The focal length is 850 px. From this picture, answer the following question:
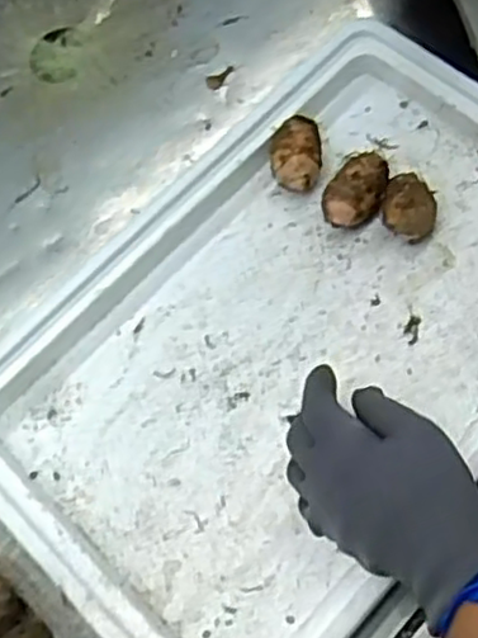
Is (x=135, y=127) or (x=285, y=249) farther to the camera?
(x=135, y=127)

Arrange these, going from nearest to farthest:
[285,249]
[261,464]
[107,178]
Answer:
[261,464] < [285,249] < [107,178]

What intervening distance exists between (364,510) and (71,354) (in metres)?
0.283

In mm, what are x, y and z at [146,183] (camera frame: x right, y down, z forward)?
(-76, -113, 710)

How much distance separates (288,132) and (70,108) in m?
0.223

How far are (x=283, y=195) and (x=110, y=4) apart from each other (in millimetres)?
278

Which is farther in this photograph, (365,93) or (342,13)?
(342,13)

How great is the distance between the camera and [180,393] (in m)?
0.612

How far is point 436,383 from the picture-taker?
57.6 centimetres

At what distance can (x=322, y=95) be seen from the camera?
663 mm

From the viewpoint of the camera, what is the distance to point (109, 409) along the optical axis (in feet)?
2.034

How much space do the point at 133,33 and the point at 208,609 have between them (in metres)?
0.495

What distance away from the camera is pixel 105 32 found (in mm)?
776

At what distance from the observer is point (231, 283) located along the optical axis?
634 millimetres

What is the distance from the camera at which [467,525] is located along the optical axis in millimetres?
425

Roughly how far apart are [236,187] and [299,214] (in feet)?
0.176

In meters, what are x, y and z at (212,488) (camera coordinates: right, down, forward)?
(-0.016, 0.112, 0.581)

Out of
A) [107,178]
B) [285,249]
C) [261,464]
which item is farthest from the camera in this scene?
[107,178]

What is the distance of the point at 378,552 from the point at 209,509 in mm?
166

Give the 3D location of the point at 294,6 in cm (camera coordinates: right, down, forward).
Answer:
(5.0, -28.4, 75.3)

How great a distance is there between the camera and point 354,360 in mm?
594

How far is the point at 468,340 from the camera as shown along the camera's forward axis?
58.1cm
